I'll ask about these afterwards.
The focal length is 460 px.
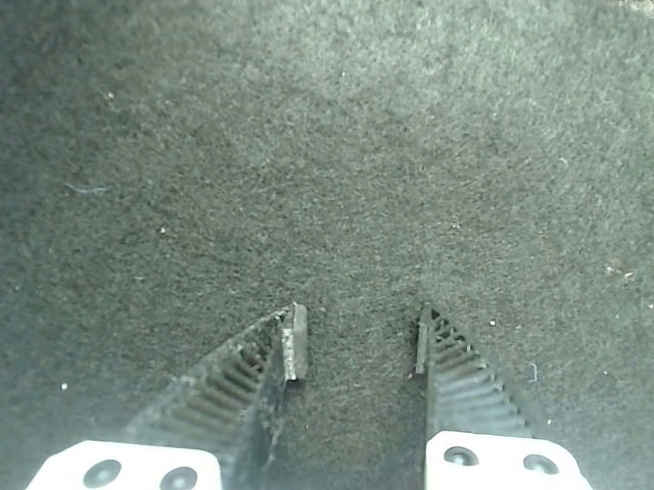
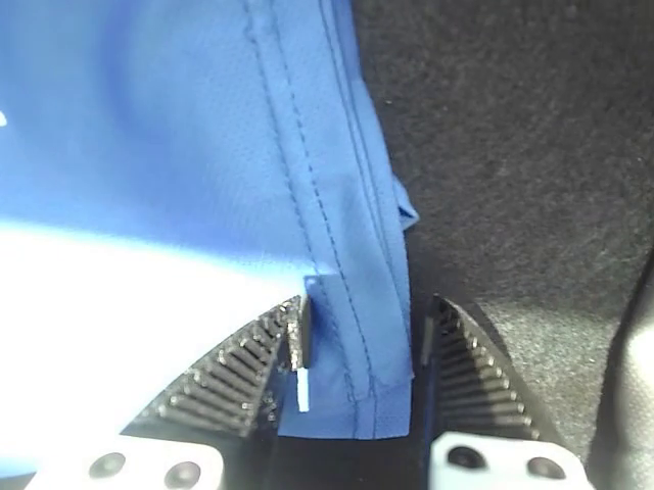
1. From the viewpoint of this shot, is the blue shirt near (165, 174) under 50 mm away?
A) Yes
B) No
B
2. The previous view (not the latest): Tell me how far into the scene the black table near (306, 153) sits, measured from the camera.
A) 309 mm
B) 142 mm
B
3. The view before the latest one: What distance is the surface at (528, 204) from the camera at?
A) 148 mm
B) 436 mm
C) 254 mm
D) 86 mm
A
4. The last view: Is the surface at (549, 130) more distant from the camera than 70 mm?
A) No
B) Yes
B
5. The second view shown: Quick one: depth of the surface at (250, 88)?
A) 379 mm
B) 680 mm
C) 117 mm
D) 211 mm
C
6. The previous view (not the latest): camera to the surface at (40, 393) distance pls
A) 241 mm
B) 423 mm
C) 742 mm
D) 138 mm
D
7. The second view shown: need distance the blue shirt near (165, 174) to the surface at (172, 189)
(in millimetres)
4 mm.
